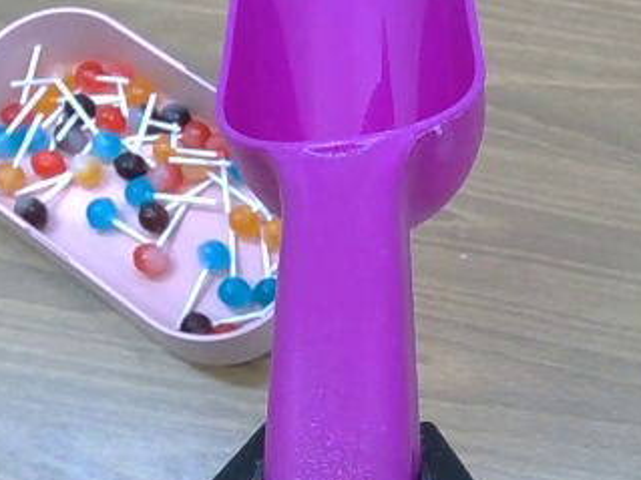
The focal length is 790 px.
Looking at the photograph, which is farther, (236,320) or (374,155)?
(236,320)

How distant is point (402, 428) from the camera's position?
0.113m

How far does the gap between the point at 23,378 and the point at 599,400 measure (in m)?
0.253

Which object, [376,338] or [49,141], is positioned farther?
[49,141]

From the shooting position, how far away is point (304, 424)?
0.114 m

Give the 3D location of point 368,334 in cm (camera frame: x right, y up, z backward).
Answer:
(0.8, -1.5, -12.2)

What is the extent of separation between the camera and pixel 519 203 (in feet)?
1.233

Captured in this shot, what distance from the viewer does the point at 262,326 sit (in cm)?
31.7

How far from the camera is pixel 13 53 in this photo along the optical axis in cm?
39.2

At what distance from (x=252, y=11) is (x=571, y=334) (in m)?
0.213

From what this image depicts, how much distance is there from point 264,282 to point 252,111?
0.169 meters

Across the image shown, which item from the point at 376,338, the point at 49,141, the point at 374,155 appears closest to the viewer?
the point at 376,338

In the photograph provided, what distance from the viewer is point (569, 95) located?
1.319 feet

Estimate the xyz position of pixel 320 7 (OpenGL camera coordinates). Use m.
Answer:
(0.000, 0.062, -0.221)

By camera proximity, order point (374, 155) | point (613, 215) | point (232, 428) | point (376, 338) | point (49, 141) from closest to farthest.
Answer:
point (376, 338), point (374, 155), point (232, 428), point (613, 215), point (49, 141)

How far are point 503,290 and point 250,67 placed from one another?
0.654 feet

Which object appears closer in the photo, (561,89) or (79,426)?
(79,426)

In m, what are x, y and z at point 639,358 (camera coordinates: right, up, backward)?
(0.142, -0.052, -0.337)

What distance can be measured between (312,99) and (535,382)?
18.2 cm

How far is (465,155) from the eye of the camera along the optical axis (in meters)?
0.165

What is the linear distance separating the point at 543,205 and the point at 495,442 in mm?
118

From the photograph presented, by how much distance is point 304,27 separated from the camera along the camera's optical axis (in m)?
0.220

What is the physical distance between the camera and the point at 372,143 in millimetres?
147
